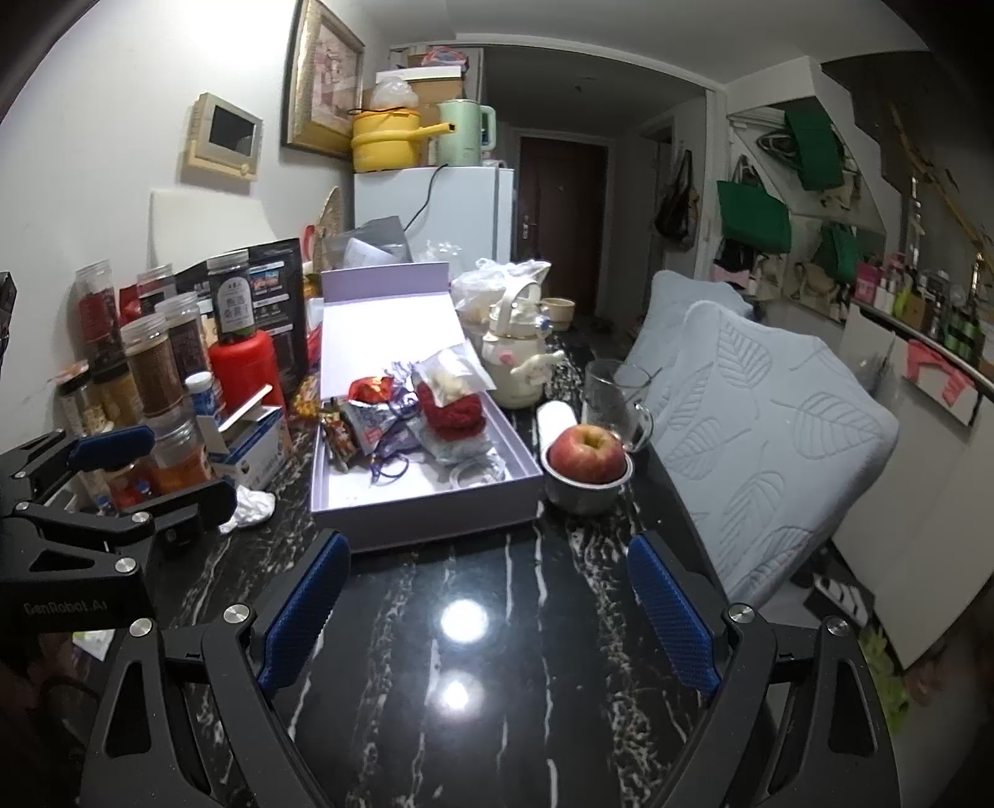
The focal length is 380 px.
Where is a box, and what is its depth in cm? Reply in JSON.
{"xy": [250, 447], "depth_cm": 36.9}
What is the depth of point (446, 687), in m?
0.23
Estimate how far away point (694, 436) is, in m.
0.54
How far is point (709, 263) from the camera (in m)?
1.63
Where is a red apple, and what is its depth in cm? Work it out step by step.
Position in the image: (584, 452)
Opposite edges: (552, 445), (626, 463)
Apparent size = √((626 - 552)² + (463 - 445)²) = 76 px
True size ≈ 7.7 cm
Depth = focal length × true size / apparent size = 380 × 7.7 / 76 = 38.5 cm
